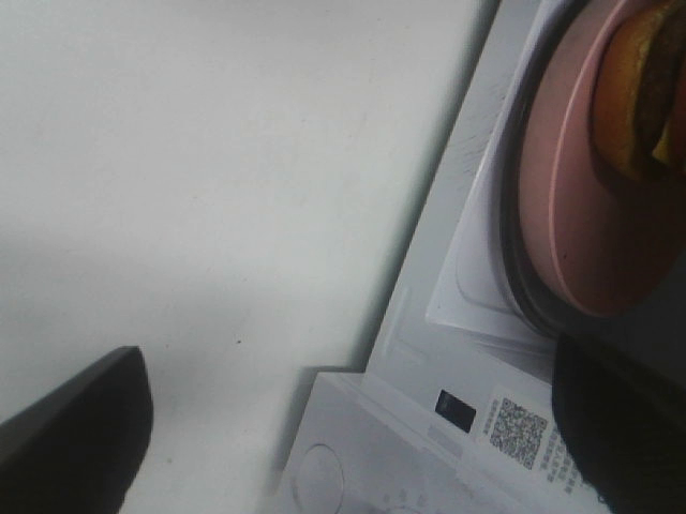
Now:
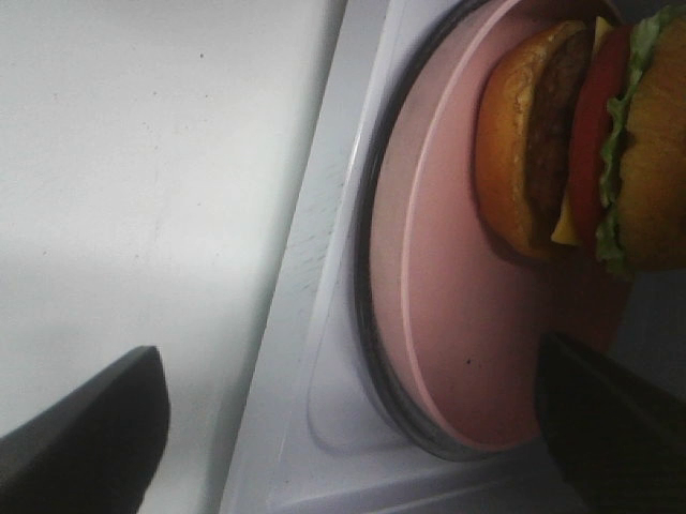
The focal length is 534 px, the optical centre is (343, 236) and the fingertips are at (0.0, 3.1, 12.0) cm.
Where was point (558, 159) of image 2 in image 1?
[665, 94]
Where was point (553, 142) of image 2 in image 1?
[663, 82]
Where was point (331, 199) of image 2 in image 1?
[493, 108]
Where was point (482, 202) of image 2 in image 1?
[596, 130]
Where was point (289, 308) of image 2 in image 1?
[449, 188]
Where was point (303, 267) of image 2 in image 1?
[464, 158]
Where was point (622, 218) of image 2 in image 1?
out of view
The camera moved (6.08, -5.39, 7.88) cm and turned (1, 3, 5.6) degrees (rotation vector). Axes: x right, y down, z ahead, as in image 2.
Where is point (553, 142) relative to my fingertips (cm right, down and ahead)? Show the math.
Same point in image 1: (663, 82)
Lens distortion: small
Corrected for the turn = (663, 82) rotated by (-1, -3, -5.6) degrees = (609, 68)
Parallax in y = 68 - 142 = -74 px
Pixels from centre = 68 - 236 = -168 px
Depth = (focal length × move down - pixels from centre × move ahead) / parallax = (534 × (-5.39) - (-168) × 7.88) / (-74) = (-2878.26 - (-1323.84)) / (-74) = -1554.42 / (-74) = 21.0 cm
Right of the camera = (x - centre x) × depth / focal length = (553 - 343) × 21.0 / 534 = 8.3 cm
Down from the camera = (y - centre y) × depth / focal length = (142 - 236) × 21.0 / 534 = -3.7 cm
Offset = (right, down, depth) - fingertips = (8.3, -3.7, 21.0) - (0.0, 3.1, 12.0) = (8.3, -6.8, 9.0) cm
Would closing now pinch that exact spot? no
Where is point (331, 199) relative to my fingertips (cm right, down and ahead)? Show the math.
Same point in image 1: (493, 108)
Lens distortion: small
Corrected for the turn = (493, 108) rotated by (-1, -3, -5.6) degrees = (450, 107)
Parallax in x = 450 - 331 = 119 px
Pixels from centre = 450 - 343 = 107 px
Depth = (focal length × move right - pixels from centre × move ahead) / parallax = (534 × 6.08 - 107 × 7.88) / 119 = (3246.72 - 843.16) / 119 = 2403.56 / 119 = 20.2 cm
Right of the camera = (x - centre x) × depth / focal length = (331 - 343) × 20.2 / 534 = -0.5 cm
Down from the camera = (y - centre y) × depth / focal length = (199 - 236) × 20.2 / 534 = -1.4 cm
Offset = (right, down, depth) - fingertips = (-0.5, -1.4, 20.2) - (0.0, 3.1, 12.0) = (-0.5, -4.5, 8.2) cm
Would closing now pinch that exact spot? no
